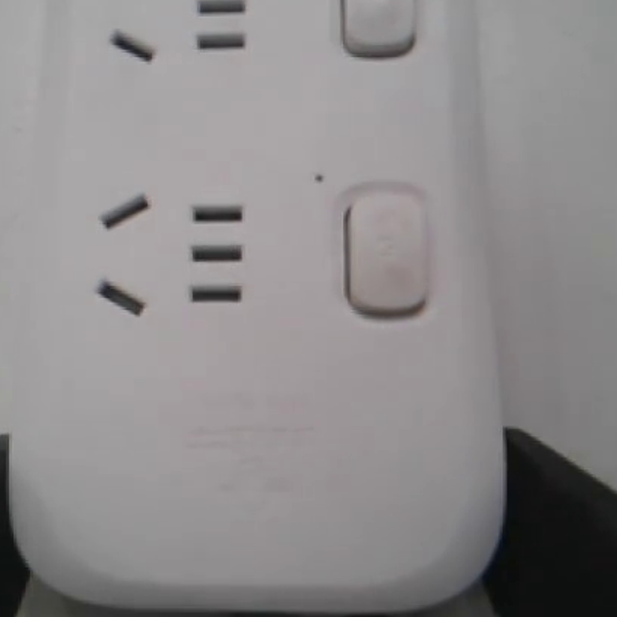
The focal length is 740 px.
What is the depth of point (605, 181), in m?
0.140
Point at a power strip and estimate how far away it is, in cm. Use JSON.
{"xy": [259, 428], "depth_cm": 10.5}
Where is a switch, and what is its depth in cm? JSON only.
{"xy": [386, 262], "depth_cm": 10.9}
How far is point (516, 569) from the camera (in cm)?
10.8
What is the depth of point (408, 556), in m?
0.100
